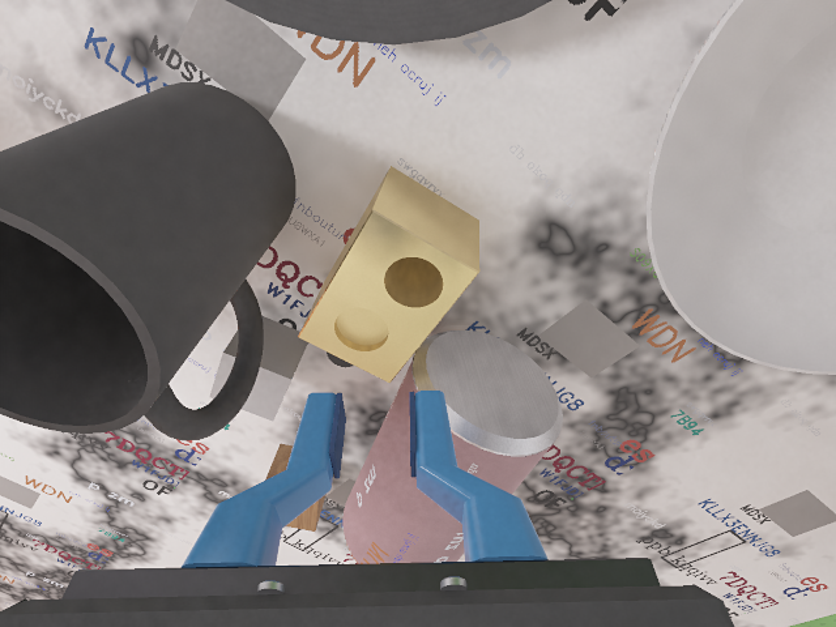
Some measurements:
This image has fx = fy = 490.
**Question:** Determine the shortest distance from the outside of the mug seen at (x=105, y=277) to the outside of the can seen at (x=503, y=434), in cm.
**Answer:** 5.7 cm

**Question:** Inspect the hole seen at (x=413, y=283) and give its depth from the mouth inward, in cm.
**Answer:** 3.2 cm

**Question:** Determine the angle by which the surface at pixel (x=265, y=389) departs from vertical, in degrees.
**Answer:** 90 degrees

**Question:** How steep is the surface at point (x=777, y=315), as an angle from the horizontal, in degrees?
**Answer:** 40 degrees

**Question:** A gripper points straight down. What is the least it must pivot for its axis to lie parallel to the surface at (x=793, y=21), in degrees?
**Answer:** 59 degrees

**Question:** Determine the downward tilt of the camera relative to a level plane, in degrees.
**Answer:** 54 degrees

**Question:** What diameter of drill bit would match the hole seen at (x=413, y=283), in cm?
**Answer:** 2.0 cm

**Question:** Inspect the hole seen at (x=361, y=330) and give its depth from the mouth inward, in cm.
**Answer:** 0.4 cm

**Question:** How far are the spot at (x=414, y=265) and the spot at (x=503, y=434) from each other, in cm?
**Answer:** 7.3 cm

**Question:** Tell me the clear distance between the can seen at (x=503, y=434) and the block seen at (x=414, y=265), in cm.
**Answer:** 0.4 cm

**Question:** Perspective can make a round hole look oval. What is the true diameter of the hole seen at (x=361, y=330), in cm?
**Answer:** 2.0 cm

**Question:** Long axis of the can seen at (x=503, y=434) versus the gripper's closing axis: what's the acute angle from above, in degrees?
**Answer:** 70 degrees

